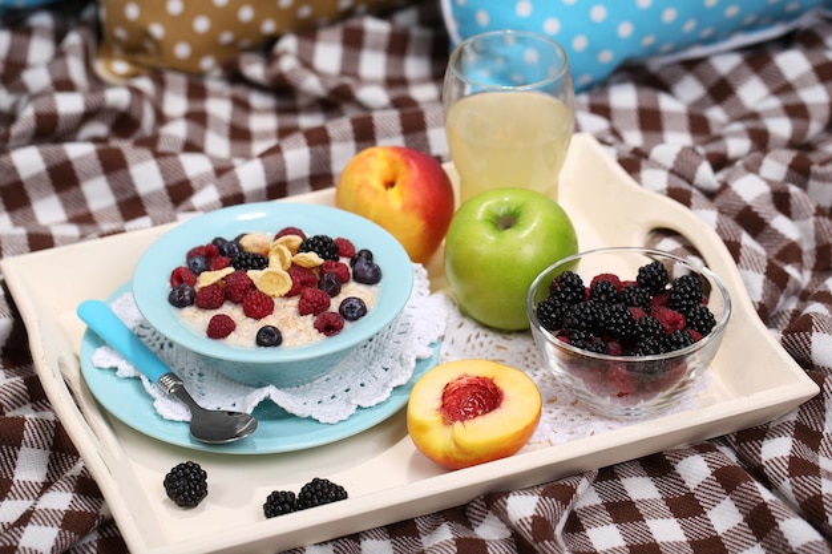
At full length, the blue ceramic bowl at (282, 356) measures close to 15.2 cm.
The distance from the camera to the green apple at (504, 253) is 91.7 cm.
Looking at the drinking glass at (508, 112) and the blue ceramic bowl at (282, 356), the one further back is the drinking glass.
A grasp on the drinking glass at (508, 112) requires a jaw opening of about 8.0 cm.
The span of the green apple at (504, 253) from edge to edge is 8.0 cm.
